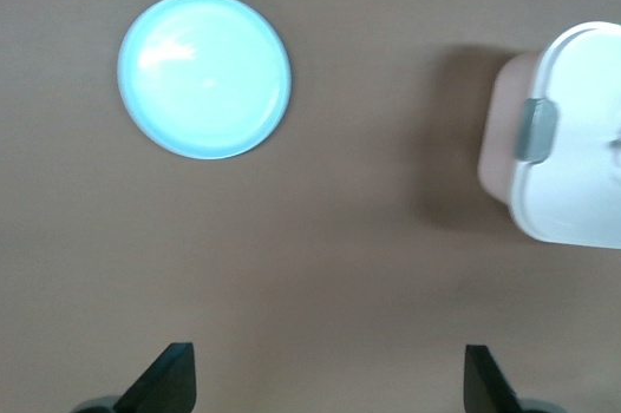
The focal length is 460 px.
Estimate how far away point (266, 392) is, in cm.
64.7
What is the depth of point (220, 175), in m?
0.565
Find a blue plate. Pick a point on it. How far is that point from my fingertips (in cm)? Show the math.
Where the fingertips would meet: pixel (329, 370), depth ≈ 16.4 cm
Blue plate: pixel (203, 63), depth ≈ 52.7 cm
Forward = object depth − fingertip depth = 52.7 − 16.4 = 36.3 cm
Right of the fingertips ≈ -16.8 cm
Down from the fingertips ≈ -21.8 cm
Straight-line distance = √(forward² + right² + down²) = √(36.3² + (-16.8)² + (-21.8)²) = 45.6 cm
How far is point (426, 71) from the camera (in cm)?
58.9
